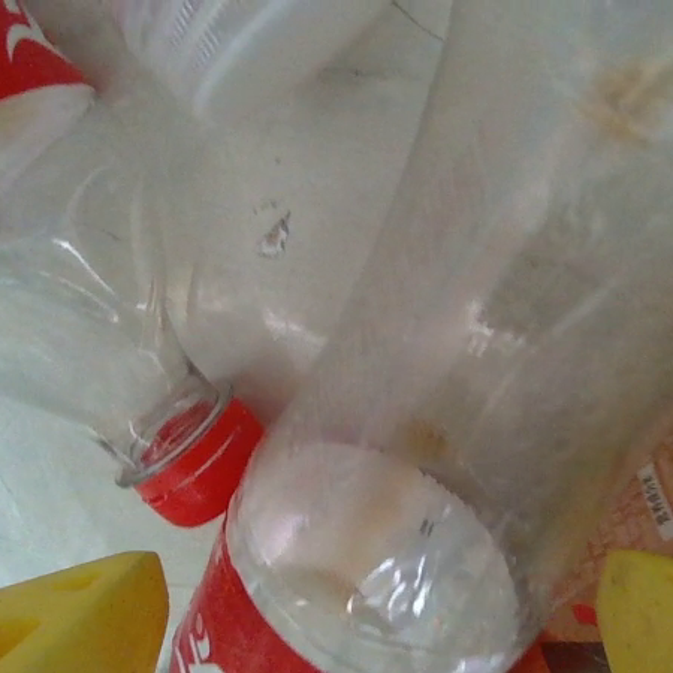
Left or right of the claw is the red label at (298,669)?
Answer: left
up or down in the picture so the gripper points at the red label at (298,669)
Answer: down
I'd like the distance from the camera to the red label at (298,669). Give it in cm.
Answer: 9.1 cm
